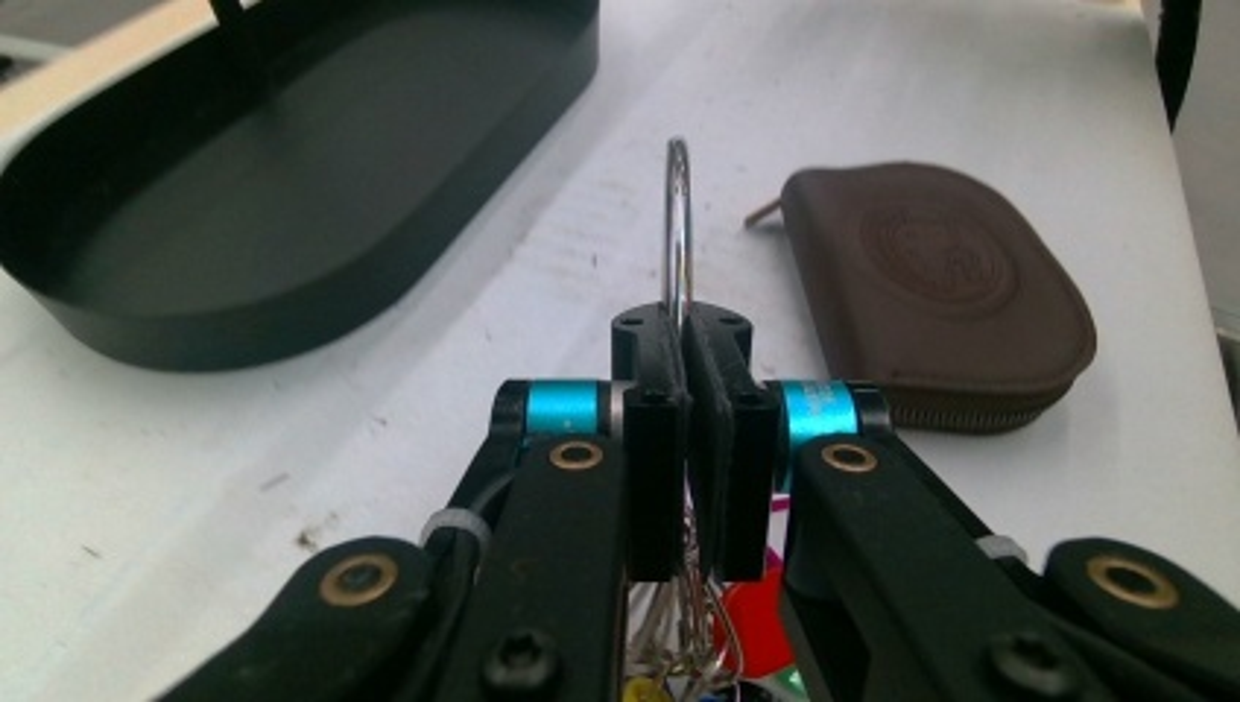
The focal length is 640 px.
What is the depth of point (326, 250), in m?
0.24
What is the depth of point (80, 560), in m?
0.17
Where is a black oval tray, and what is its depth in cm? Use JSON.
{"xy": [247, 194], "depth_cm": 26.2}
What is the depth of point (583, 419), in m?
0.09
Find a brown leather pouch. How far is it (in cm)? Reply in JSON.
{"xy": [954, 323], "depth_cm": 20.0}
